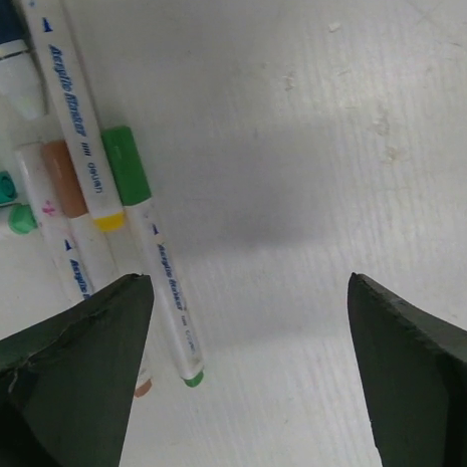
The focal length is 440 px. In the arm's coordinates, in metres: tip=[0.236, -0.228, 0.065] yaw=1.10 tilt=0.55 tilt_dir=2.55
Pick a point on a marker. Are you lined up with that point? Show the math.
Marker: at (96, 195)
Spot straight below the gripper: (241, 238)
Gap right in the image ≈ -0.058 m
Gap up in the image ≈ 0.022 m
Image right, in the arm's axes = (cos(yaw), sin(yaw)) = (cos(1.10), sin(1.10)) = (0.454, 0.891)
Image up, in the arm's axes = (-sin(yaw), cos(yaw)) = (-0.891, 0.454)
Move = gap right * image right + gap up * image up = -0.058 * (0.454, 0.891) + 0.022 * (-0.891, 0.454) = (-0.046, -0.042) m
New position = tip + move = (0.236, -0.228) + (-0.046, -0.042) = (0.190, -0.270) m
Length of the move = sqrt((-0.046)^2 + (-0.042)^2) = 0.062 m
Lined up (within 0.02 m)? 0.062 >= 0.02, so no
